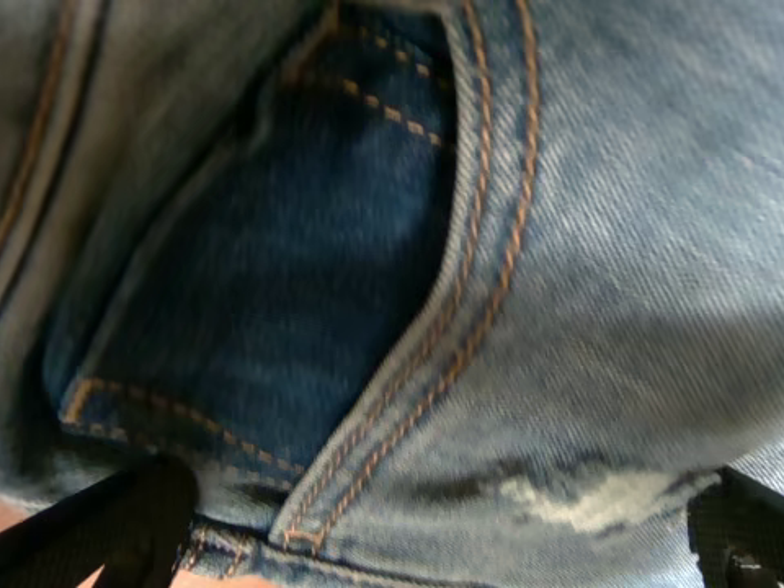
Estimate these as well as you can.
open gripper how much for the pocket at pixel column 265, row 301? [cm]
3.8 cm
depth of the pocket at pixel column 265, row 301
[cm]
8.2 cm
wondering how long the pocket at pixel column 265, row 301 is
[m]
0.080 m
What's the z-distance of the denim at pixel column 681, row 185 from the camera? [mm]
79 mm
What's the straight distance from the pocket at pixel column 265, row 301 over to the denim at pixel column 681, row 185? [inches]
2.6 in
